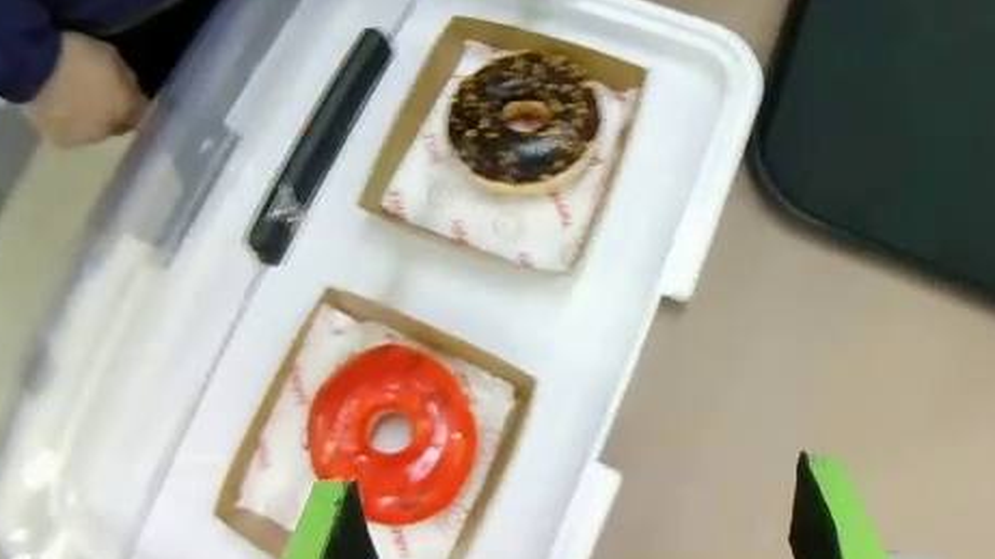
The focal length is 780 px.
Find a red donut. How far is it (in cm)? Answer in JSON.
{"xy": [406, 486], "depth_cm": 37.4}
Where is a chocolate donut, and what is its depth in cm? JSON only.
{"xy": [527, 115], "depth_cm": 45.6}
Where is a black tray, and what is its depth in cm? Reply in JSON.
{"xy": [935, 130], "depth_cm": 46.5}
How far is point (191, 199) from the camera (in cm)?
27.3
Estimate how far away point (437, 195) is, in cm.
46.3
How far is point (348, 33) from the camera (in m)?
0.29
